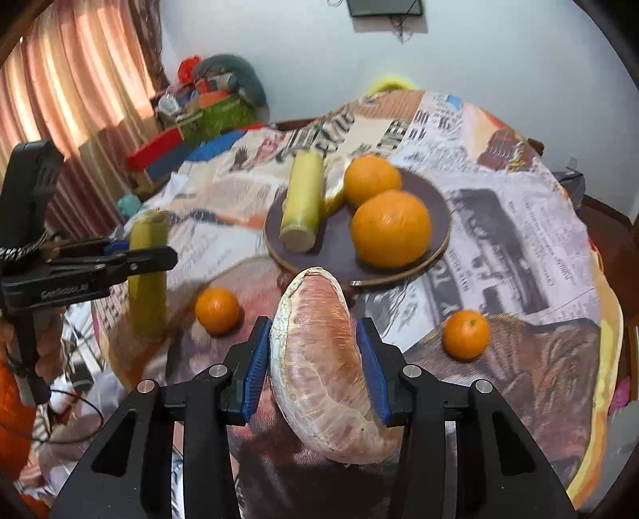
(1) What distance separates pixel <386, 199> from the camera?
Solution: 18.2 centimetres
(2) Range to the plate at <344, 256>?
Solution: 22.6 centimetres
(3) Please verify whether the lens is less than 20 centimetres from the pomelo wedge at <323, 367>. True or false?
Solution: true
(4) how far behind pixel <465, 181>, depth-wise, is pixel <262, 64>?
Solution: 97.1 centimetres
